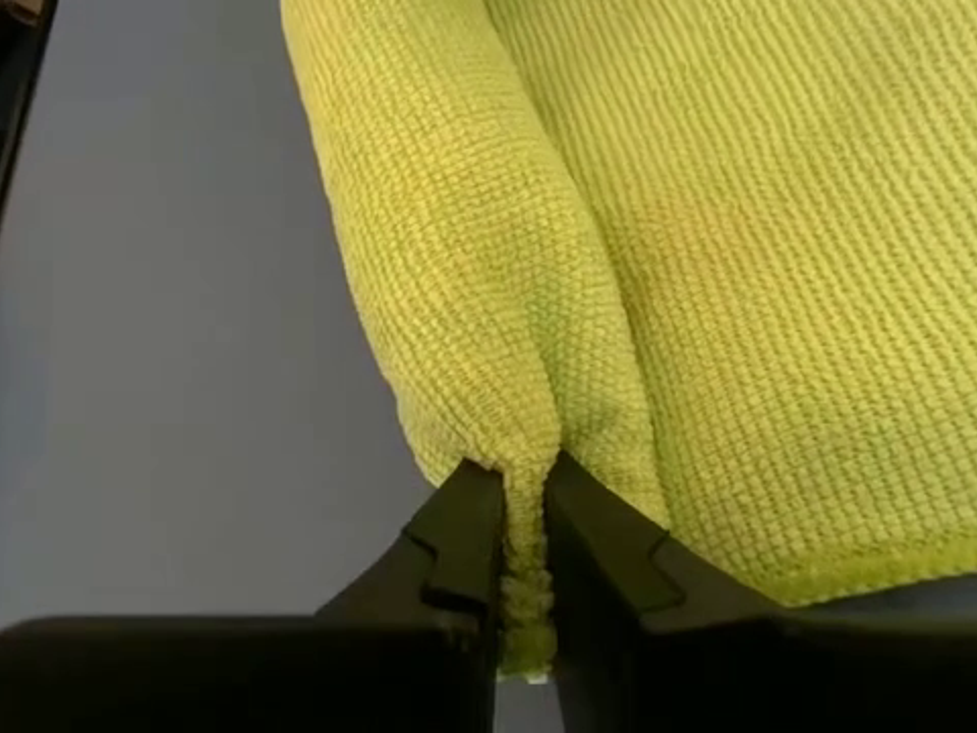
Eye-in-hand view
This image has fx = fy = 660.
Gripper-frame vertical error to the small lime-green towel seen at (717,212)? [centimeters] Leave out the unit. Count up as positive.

4.2

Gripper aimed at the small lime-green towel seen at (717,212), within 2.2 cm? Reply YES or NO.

NO

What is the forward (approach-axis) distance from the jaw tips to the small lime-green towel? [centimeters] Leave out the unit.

1.8

